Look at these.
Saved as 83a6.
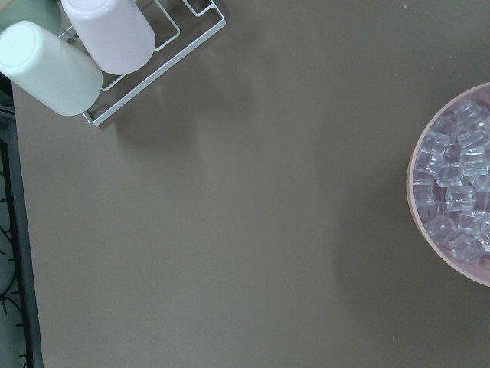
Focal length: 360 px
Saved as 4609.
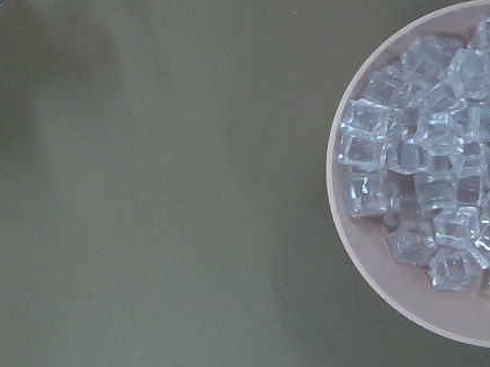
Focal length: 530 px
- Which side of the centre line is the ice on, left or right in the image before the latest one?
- Right.
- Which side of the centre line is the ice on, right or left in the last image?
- Right.
